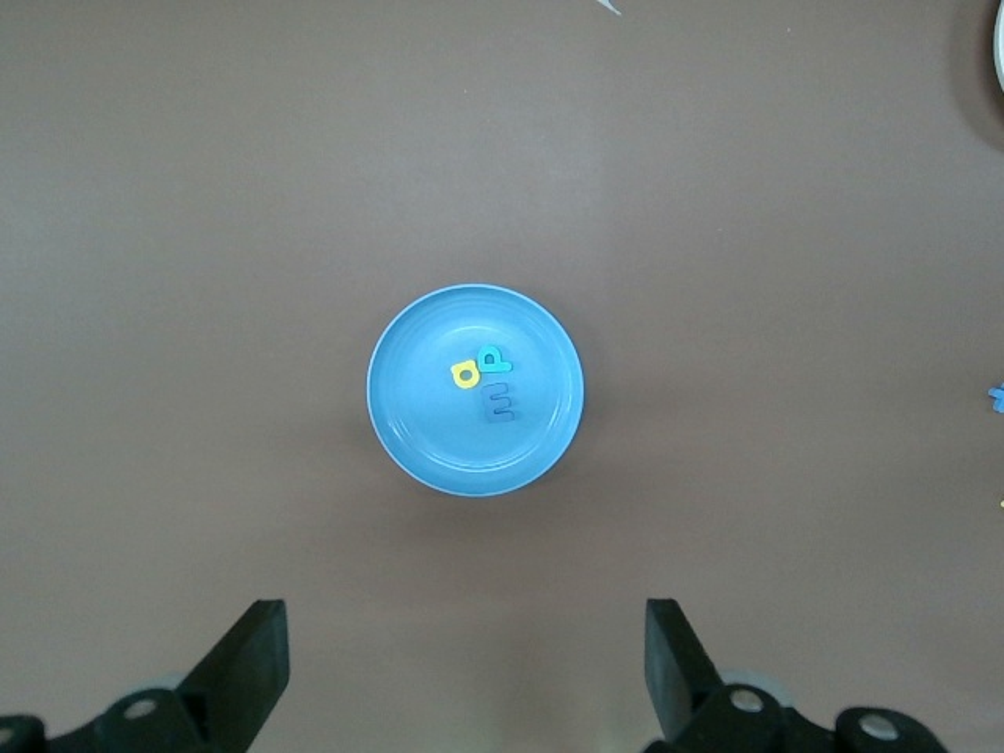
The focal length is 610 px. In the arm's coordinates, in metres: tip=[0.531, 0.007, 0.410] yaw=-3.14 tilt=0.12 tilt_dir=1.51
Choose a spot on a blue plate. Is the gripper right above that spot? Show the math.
Blue plate: at (476, 392)
Going straight down, the gripper lands at: (499, 358)
Error right in the picture ≈ -0.022 m
Error up in the picture ≈ -0.032 m
Picture right, in the arm's axes = (cos(yaw), sin(yaw)) = (cos(-3.14), sin(-3.14)) = (-1.000, -0.002)
Picture up, in the arm's axes = (-sin(yaw), cos(yaw)) = (0.002, -1.000)
Move = error right × picture right + error up × picture up = -0.022 × (-1.000, -0.002) + (-0.032) × (0.002, -1.000) = (0.022, 0.032) m
New position = tip + move = (0.531, 0.007) + (0.022, 0.032) = (0.553, 0.039) m
Length of the move = √(0.022² + 0.032²) = 0.039 m
Lined up (within 0.02 m)? 0.039 ≥ 0.02, so no
